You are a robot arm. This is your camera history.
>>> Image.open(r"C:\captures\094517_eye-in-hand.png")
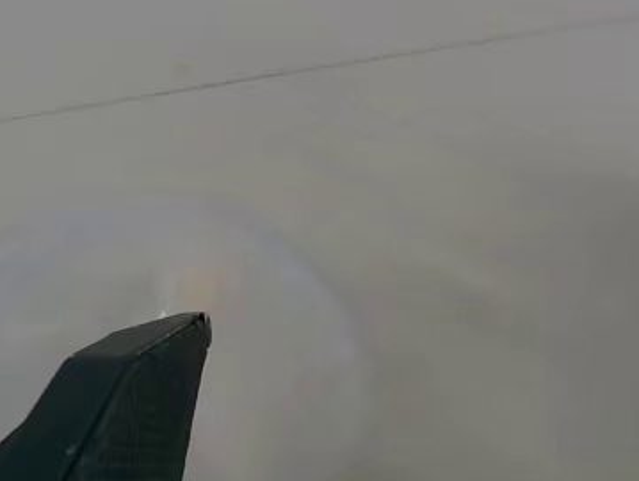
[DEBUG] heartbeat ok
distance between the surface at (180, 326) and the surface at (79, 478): 3 centimeters
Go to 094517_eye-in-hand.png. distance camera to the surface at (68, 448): 6 centimeters
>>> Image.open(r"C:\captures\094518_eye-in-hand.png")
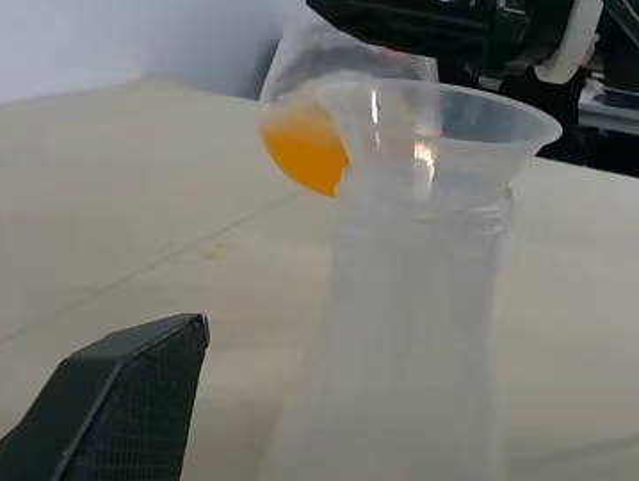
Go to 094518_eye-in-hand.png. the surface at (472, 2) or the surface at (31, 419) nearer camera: The surface at (31, 419)
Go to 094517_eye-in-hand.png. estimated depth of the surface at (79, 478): 6 centimeters
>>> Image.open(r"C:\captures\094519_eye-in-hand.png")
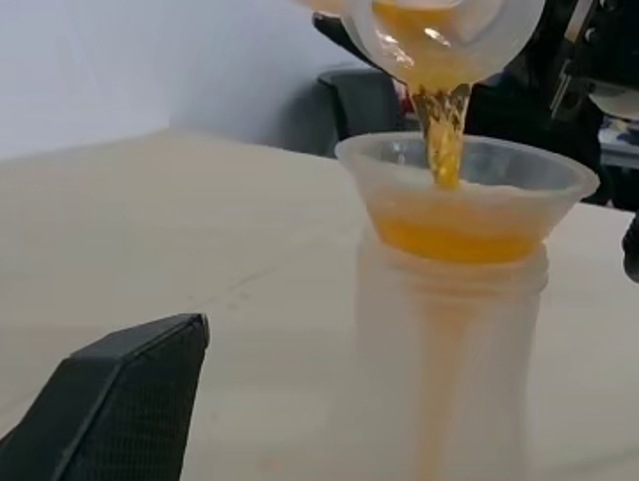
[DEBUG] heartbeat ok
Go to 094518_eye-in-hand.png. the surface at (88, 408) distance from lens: 7 centimeters
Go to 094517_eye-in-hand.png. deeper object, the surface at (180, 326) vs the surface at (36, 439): The surface at (180, 326)
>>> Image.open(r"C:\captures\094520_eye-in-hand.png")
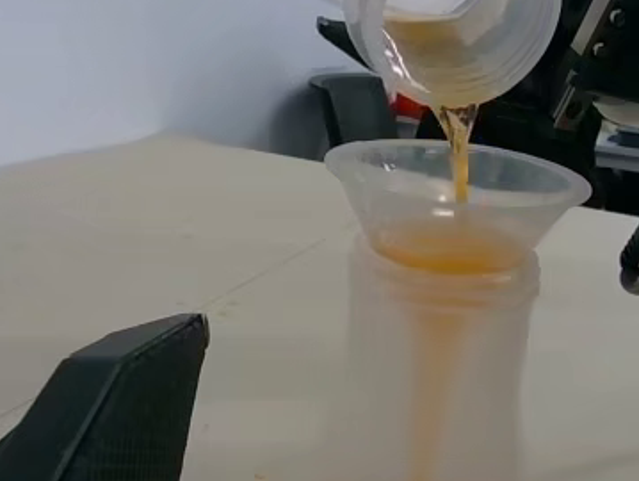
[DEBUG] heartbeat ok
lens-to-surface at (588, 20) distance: 17 centimeters
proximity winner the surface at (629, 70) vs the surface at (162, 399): The surface at (162, 399)
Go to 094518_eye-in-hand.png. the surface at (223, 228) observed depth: 52 centimeters
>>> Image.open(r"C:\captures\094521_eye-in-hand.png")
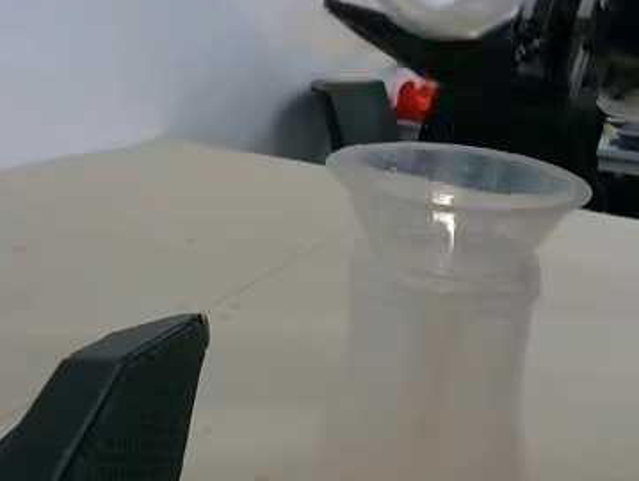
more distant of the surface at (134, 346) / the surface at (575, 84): The surface at (575, 84)
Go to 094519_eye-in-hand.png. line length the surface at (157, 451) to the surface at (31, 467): 2 centimeters
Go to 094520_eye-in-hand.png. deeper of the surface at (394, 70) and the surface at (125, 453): The surface at (394, 70)
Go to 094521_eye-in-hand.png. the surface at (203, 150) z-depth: 94 centimeters
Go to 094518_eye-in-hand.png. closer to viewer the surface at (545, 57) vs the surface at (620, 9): The surface at (620, 9)
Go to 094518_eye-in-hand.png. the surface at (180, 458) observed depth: 9 centimeters
